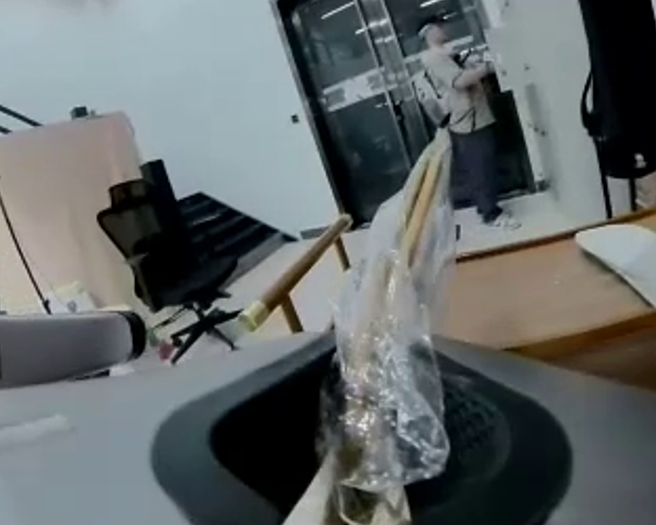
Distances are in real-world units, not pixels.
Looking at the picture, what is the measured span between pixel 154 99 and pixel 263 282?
2.922 metres

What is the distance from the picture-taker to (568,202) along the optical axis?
1.528 m

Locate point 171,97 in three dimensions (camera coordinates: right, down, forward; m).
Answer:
(-2.051, -1.954, 3.501)

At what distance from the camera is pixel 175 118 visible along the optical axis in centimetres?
361.7

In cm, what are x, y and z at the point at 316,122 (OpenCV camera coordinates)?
(-14.3, -137.4, 295.7)

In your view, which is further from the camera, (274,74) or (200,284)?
(274,74)

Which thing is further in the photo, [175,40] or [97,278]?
[175,40]

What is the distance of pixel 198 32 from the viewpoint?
293.4 centimetres

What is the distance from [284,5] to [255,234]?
2506mm

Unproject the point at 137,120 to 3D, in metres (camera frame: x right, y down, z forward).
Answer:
(-2.757, -1.833, 3.921)

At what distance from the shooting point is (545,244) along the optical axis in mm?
514

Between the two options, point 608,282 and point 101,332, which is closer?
point 101,332

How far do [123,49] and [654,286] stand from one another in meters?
5.488

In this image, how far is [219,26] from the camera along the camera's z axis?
279.7 cm

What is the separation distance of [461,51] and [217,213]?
315.9 cm

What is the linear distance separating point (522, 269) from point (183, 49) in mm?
4170

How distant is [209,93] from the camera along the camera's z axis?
3.250m

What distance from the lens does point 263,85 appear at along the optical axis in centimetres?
293.2

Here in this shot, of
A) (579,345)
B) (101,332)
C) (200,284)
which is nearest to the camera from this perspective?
(101,332)

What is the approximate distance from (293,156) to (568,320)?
3.171 m

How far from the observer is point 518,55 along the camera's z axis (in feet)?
4.639

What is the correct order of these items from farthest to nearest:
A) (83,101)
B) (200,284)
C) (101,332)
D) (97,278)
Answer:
(83,101) → (97,278) → (200,284) → (101,332)

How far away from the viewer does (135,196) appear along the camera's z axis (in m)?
1.953
